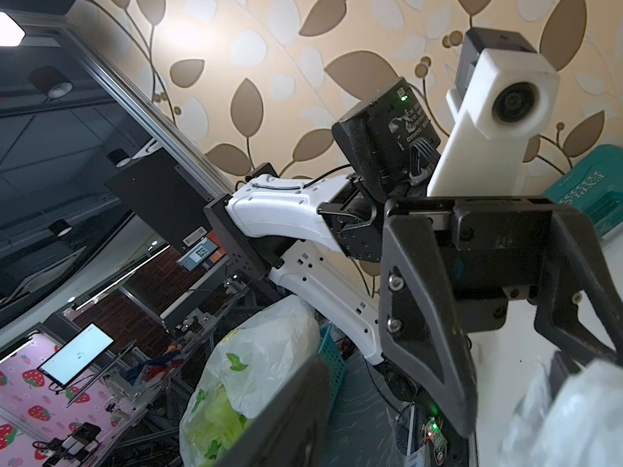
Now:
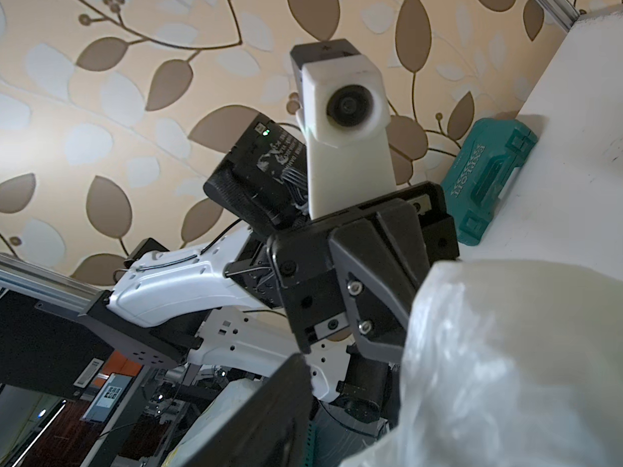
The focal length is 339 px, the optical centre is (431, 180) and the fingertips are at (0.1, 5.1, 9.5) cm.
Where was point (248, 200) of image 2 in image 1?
[369, 154]
